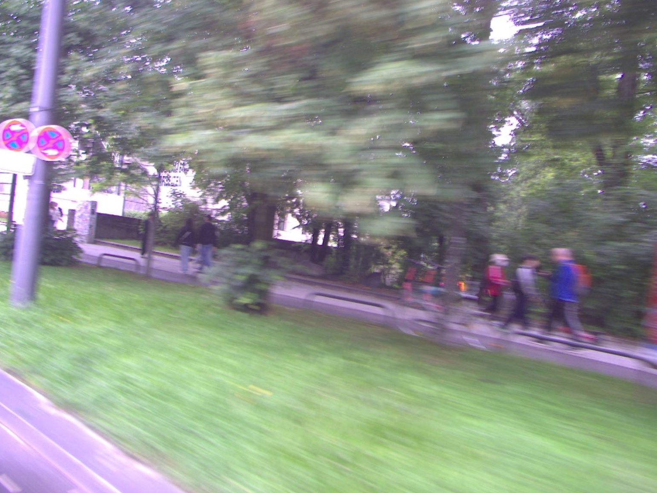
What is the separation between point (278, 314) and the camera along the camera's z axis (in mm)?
7137

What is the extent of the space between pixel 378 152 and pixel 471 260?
985 centimetres

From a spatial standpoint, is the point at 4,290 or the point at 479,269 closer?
the point at 4,290

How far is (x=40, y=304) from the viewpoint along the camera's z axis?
18.8 feet

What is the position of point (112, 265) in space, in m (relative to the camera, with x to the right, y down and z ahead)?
(-6.64, 0.56, 13.37)

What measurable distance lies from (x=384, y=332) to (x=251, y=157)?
4.18 m

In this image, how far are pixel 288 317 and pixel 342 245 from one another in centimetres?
1052

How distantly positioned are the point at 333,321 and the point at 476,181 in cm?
415

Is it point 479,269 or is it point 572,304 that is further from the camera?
point 479,269

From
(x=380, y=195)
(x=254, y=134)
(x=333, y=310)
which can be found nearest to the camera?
(x=380, y=195)

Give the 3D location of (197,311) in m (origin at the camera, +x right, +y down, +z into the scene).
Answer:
(-1.99, 0.96, 6.55)

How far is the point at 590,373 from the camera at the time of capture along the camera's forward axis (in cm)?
535

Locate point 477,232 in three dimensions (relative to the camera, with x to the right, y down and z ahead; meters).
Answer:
(4.06, -0.38, 11.31)

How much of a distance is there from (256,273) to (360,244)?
7430 millimetres

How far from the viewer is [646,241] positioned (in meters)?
9.34

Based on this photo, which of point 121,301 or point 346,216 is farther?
point 121,301

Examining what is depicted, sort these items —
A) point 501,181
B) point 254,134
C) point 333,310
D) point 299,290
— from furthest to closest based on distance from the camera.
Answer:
point 299,290 > point 333,310 > point 501,181 > point 254,134

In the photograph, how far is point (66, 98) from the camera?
25.4 feet

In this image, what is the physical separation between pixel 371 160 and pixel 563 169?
2483 millimetres

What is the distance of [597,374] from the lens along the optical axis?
208 inches

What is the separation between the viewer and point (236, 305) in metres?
7.10

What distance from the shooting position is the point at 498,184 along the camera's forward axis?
3.67 m

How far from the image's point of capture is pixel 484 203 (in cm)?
1392
